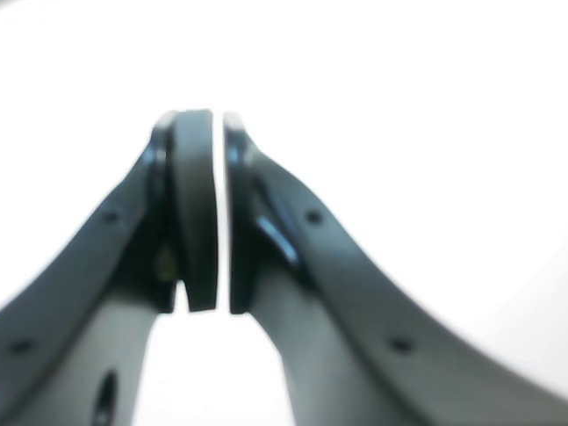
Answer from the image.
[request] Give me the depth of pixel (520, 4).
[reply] 34 centimetres
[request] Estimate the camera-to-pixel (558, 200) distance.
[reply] 28 centimetres
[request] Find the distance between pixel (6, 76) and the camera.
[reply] 21 centimetres
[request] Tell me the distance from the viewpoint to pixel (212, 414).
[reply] 19 centimetres
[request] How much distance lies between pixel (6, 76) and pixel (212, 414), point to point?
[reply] 18 centimetres
